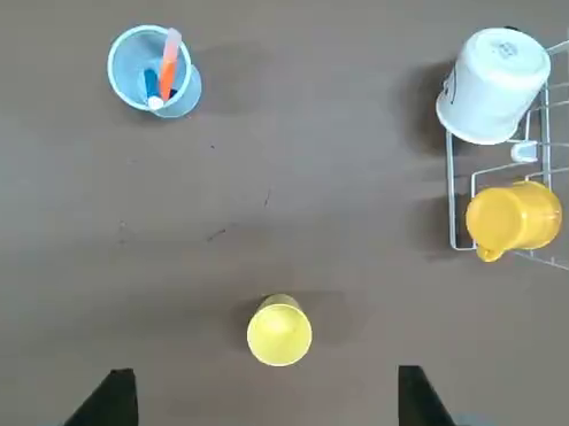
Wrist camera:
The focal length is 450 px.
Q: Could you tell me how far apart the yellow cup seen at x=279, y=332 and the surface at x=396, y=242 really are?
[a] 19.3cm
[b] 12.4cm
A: [a]
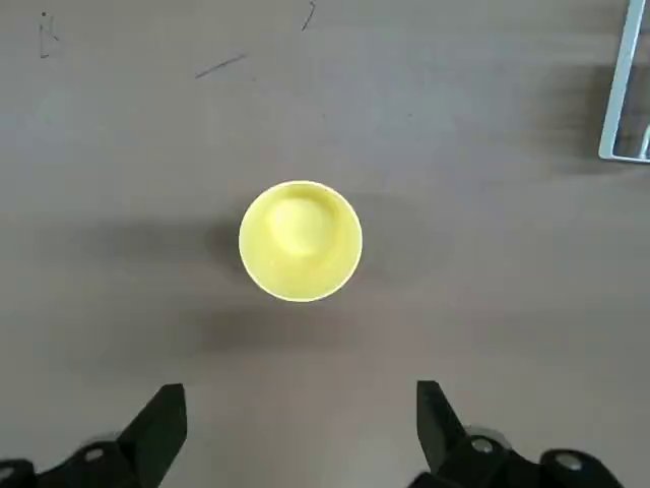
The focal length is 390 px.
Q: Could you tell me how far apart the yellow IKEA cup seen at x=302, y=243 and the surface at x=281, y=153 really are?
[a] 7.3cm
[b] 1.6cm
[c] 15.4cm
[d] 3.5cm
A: [a]
